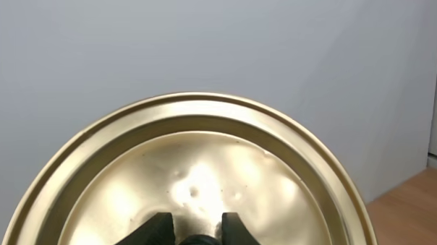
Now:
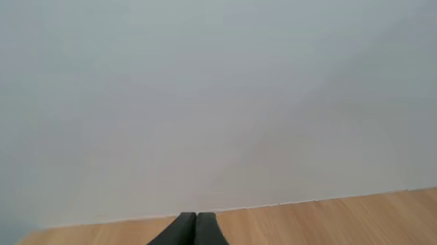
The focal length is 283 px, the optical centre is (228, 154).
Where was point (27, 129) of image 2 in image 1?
out of view
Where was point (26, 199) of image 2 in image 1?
out of view
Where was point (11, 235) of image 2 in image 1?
out of view
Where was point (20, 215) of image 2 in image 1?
out of view
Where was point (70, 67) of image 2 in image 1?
out of view
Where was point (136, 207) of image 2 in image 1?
out of view
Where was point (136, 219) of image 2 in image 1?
out of view
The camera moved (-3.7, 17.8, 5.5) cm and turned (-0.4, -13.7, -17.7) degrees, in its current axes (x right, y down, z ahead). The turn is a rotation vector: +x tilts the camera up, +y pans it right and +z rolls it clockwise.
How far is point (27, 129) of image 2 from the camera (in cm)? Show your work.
Same point in image 1: out of view, so can't triangulate
Depth ~ 42.9 cm
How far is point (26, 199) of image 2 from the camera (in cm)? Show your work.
Same point in image 1: out of view, so can't triangulate
Depth ~ 49.0 cm
